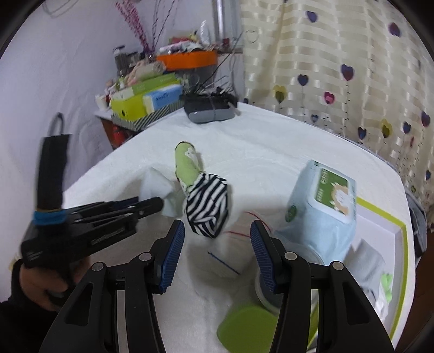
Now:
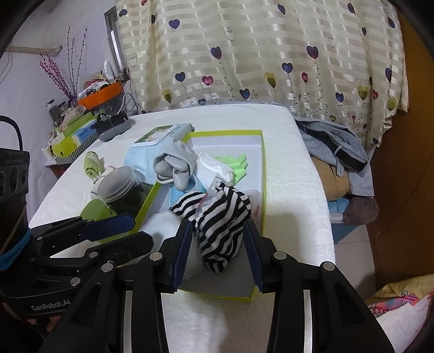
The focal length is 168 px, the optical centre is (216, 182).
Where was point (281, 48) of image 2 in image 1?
[407, 105]
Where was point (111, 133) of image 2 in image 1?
[208, 116]
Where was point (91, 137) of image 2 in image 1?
[170, 106]
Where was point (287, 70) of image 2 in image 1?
[405, 130]
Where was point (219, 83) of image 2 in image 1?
[337, 106]
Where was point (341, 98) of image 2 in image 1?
[428, 176]
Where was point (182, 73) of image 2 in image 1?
[306, 77]
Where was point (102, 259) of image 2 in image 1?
on the gripper
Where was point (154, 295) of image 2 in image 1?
on the gripper
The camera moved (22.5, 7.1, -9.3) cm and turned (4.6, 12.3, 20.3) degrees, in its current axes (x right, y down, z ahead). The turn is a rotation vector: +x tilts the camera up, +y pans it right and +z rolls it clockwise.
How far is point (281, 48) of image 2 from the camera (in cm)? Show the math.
In image 1: (407, 105)
Lens distortion: too large to triangulate
Depth ≈ 46.5 cm
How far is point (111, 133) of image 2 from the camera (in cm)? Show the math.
In image 1: (208, 116)
Lens distortion: too large to triangulate
Depth ≈ 51.7 cm
